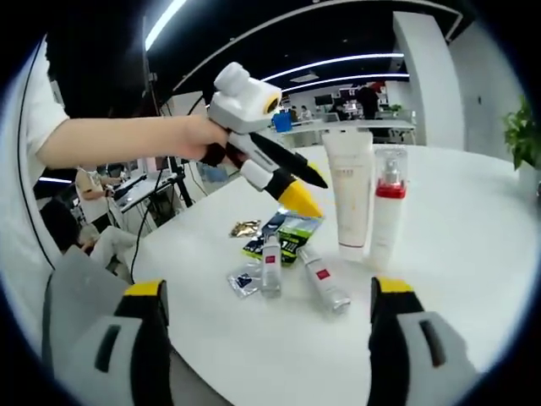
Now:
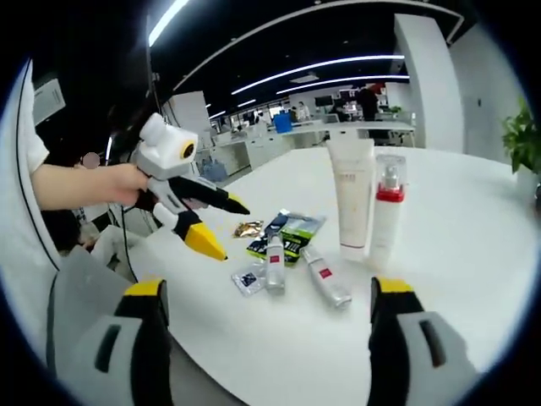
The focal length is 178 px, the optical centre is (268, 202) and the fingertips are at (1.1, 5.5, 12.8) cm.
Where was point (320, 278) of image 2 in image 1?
[317, 280]
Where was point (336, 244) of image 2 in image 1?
[334, 243]
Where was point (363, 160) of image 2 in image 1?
[361, 154]
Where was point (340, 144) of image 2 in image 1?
[337, 138]
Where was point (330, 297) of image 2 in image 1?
[328, 299]
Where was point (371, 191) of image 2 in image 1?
[370, 187]
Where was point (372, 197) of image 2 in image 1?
[371, 194]
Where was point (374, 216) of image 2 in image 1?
[374, 214]
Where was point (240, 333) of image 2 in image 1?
[234, 336]
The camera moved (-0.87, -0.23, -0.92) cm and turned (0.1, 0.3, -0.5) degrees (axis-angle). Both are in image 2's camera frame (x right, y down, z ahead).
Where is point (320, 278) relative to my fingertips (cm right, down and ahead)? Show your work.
Match in image 1: (317, 280)
Lens distortion: small
With the camera's turn undone = (317, 280) rotated by (-0.1, -0.3, 0.5) degrees = (315, 281)
Disparity in x = 315 - 320 = -5 px, too small to triangulate
Estimated depth ≈ 21.0 cm
Right of the camera ≈ 6.7 cm
Down from the camera ≈ 10.0 cm
From the fingertips = (right, down, depth) - fingertips = (6.7, 10.0, 21.0) - (1.1, 5.5, 12.8) = (5.6, 4.5, 8.2) cm
Would closing now pinch that exact spot? no
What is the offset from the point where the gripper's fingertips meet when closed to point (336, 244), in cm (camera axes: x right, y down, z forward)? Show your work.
Match in image 1: (334, 243)
Lens distortion: small
With the camera's turn undone = (334, 243) rotated by (-0.1, -0.3, 0.5) degrees = (333, 244)
Disparity in x = 333 - 336 = -3 px, too small to triangulate
Estimated depth ≈ 29.9 cm
Right of the camera ≈ 12.2 cm
Down from the camera ≈ 7.6 cm
From the fingertips = (right, down, depth) - fingertips = (12.2, 7.6, 29.9) - (1.1, 5.5, 12.8) = (11.1, 2.1, 17.1) cm
Would closing now pinch that exact spot? no
